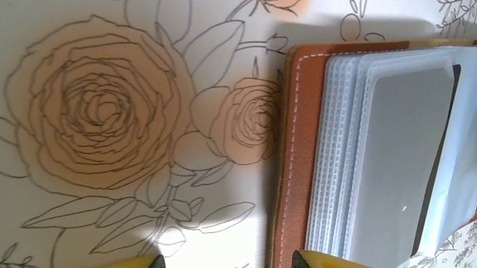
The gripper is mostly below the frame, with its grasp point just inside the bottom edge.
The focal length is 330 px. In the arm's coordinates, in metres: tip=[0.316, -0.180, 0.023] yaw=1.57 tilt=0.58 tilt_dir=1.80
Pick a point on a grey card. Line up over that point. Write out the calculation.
Grey card: pixel (406, 155)
Where the gripper would land: (211, 248)
Gap right in the image ≈ 0.072 m
Gap up in the image ≈ 0.021 m
Image right, in the arm's axes = (cos(yaw), sin(yaw)) = (cos(1.57), sin(1.57)) = (0.001, 1.000)
Image up, in the arm's axes = (-sin(yaw), cos(yaw)) = (-1.000, 0.001)
Move = gap right × image right + gap up × image up = 0.072 × (0.001, 1.000) + 0.021 × (-1.000, 0.001) = (-0.021, 0.072) m
New position = tip + move = (0.316, -0.180) + (-0.021, 0.072) = (0.295, -0.108) m
Distance to move = √((-0.021)² + 0.072²) = 0.075 m
Lined up to begin with (within 0.02 m)? 0.075 ≥ 0.02, so no
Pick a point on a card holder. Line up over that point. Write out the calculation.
Card holder: pixel (285, 196)
Where the gripper would land: (211, 248)
Gap right in the image ≈ 0.023 m
Gap up in the image ≈ 0.015 m
Image right, in the arm's axes = (cos(yaw), sin(yaw)) = (cos(1.57), sin(1.57)) = (0.001, 1.000)
Image up, in the arm's axes = (-sin(yaw), cos(yaw)) = (-1.000, 0.001)
Move = gap right × image right + gap up × image up = 0.023 × (0.001, 1.000) + 0.015 × (-1.000, 0.001) = (-0.015, 0.023) m
New position = tip + move = (0.316, -0.180) + (-0.015, 0.023) = (0.301, -0.157) m
Distance to move = √((-0.015)² + 0.023²) = 0.027 m
Lined up to begin with (within 0.02 m)? 0.027 ≥ 0.02, so no
